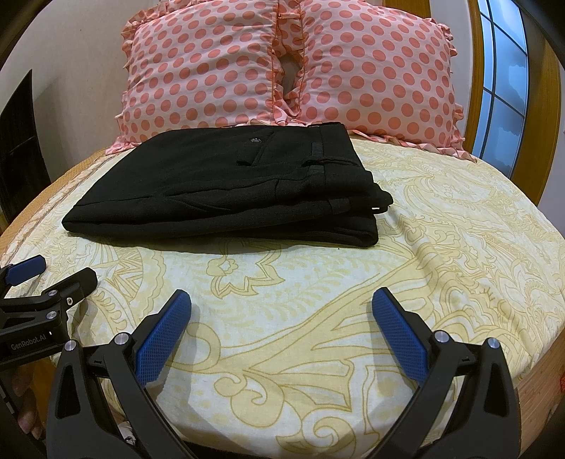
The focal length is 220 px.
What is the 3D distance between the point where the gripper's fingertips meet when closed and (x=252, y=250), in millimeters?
34

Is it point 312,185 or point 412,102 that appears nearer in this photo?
point 312,185

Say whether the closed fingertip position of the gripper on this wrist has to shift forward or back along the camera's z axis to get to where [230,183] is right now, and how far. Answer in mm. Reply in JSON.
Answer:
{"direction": "forward", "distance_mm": 35}

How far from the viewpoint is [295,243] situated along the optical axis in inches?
5.83

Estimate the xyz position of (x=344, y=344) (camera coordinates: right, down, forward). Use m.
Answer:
(0.030, 0.055, 0.092)

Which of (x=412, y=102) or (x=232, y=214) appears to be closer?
(x=232, y=214)

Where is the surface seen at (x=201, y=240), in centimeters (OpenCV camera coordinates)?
(-5.9, 0.7, 15.1)

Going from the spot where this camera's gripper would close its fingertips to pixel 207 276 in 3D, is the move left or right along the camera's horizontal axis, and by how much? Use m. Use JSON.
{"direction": "left", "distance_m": 0.047}

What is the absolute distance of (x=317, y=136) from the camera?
24.7 cm

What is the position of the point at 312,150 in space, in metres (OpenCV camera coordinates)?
(0.032, -0.083, 0.214)

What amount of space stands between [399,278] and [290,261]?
0.071 m

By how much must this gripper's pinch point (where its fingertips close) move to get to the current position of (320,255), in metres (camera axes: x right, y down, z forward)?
(0.024, -0.020, 0.010)

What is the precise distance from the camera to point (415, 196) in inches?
7.99

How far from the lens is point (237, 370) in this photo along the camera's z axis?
8.2 centimetres

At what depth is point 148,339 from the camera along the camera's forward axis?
6.6 cm

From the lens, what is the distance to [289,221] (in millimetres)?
137

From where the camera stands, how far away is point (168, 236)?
0.140 metres

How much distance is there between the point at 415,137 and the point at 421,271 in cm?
38.0

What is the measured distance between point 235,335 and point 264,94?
451 mm

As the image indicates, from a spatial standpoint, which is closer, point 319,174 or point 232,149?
point 319,174

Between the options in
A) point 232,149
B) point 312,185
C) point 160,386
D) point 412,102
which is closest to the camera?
point 160,386

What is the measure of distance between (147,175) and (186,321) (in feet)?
0.605

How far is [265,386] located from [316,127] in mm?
288

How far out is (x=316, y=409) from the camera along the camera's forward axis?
68 mm

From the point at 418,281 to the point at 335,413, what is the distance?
94mm

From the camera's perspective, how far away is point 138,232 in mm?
140

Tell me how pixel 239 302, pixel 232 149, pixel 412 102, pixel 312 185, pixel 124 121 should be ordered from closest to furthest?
pixel 239 302
pixel 312 185
pixel 232 149
pixel 412 102
pixel 124 121
